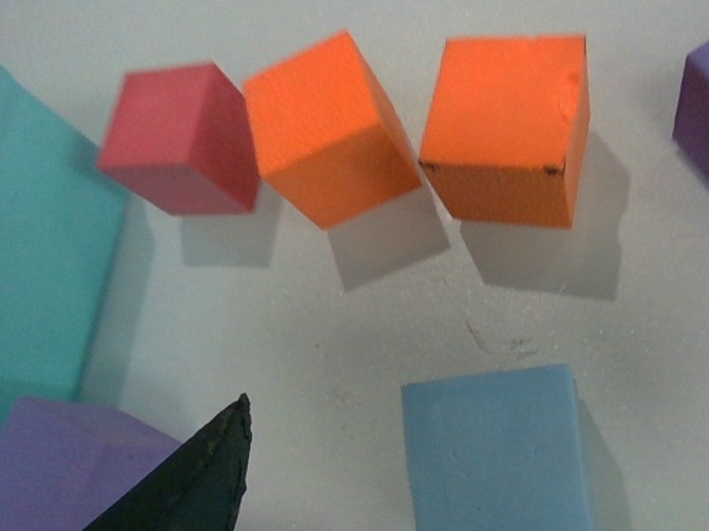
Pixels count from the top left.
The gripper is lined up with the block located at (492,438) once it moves 16mm to the right and 69mm down.
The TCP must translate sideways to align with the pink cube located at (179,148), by 128mm to the left.
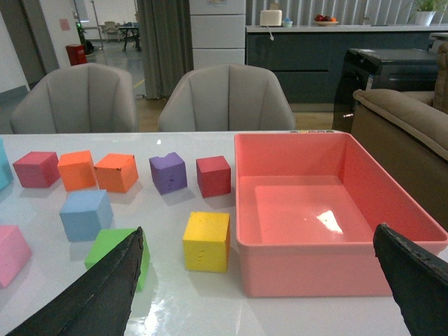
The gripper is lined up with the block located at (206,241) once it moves 34mm to the left and 201mm down.
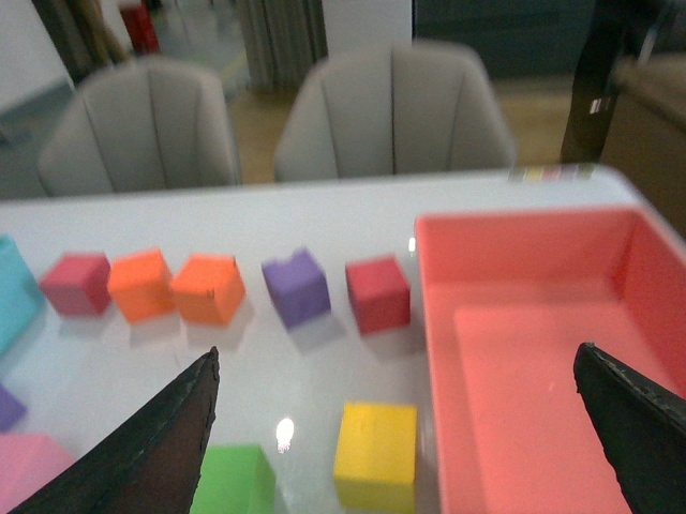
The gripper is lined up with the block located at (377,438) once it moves 18mm to the right and 212mm down.
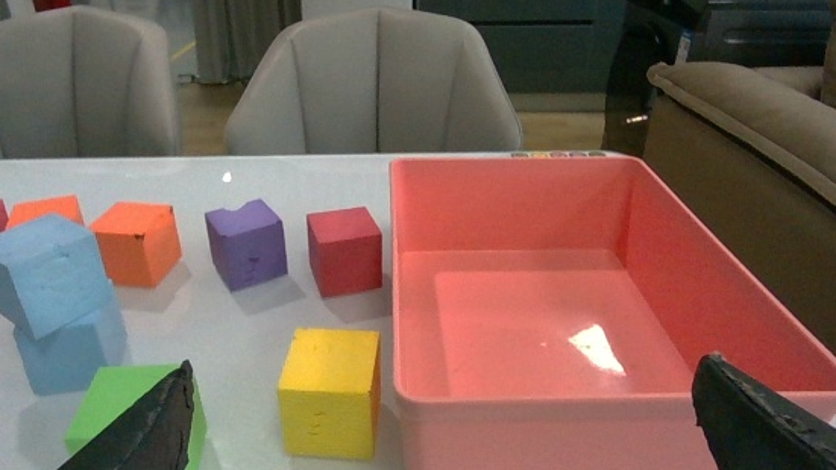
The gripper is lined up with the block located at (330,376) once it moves 34mm to the left and 199mm down.
